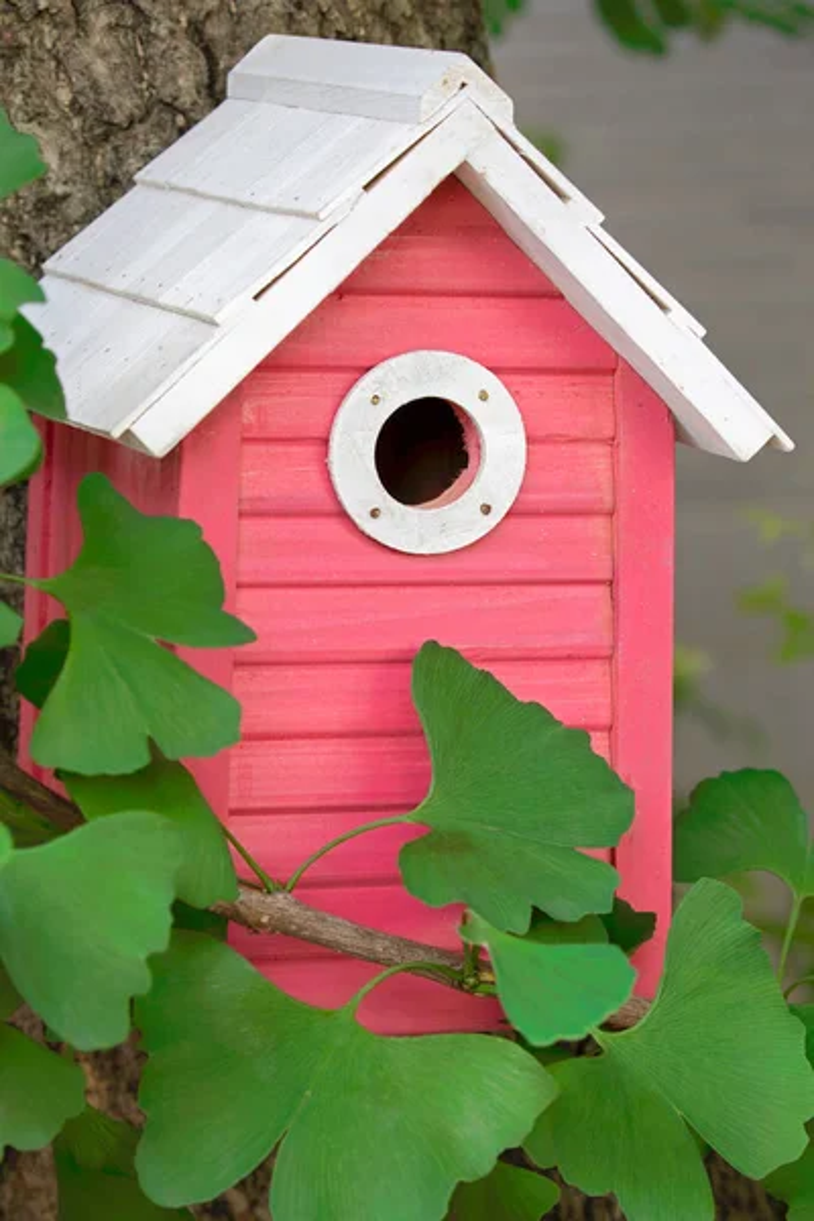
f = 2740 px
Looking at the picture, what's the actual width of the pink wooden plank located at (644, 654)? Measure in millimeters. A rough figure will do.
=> 12 millimeters
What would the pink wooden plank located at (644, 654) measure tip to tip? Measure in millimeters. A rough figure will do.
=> 147 millimeters
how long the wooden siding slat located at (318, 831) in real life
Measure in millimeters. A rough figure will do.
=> 84 millimeters
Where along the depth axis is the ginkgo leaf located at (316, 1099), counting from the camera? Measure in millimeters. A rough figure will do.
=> 566 millimeters
